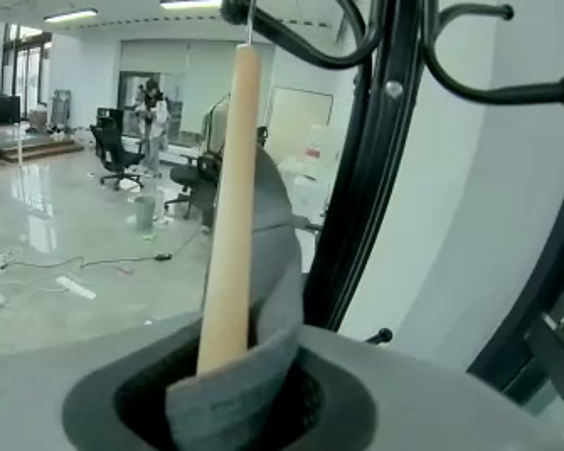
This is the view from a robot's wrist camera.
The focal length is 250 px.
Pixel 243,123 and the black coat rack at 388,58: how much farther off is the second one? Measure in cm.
The black coat rack at 388,58 sits 6 cm further back.
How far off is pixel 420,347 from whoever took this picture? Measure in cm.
About 45 cm.
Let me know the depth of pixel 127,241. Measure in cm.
Maybe 213 cm.
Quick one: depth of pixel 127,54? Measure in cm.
I'd estimate 357 cm.
